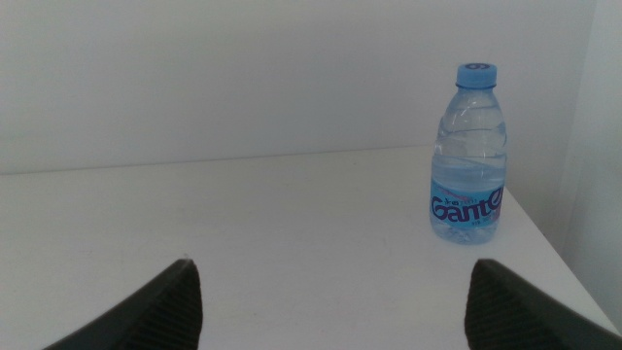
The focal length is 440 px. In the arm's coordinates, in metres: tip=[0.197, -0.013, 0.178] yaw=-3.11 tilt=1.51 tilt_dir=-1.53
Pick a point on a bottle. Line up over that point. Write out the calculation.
Bottle: pixel (469, 147)
Where the gripper would land: below the image
Error right in the image ≈ 0.123 m
Error up in the image ≈ 0.260 m
Image right, in the arm's axes = (cos(yaw), sin(yaw)) = (cos(-3.11), sin(-3.11)) = (-1.000, -0.032)
Image up, in the arm's axes = (-sin(yaw), cos(yaw)) = (0.032, -1.000)
Move = error right × image right + error up × image up = 0.123 × (-1.000, -0.032) + 0.260 × (0.032, -1.000) = (-0.115, -0.264) m
New position = tip + move = (0.197, -0.013) + (-0.115, -0.264) = (0.082, -0.277) m
Distance to move = √((-0.115)² + (-0.264)²) = 0.288 m
Lined up before the move (within 0.02 m)? 0.288 ≥ 0.02, so no
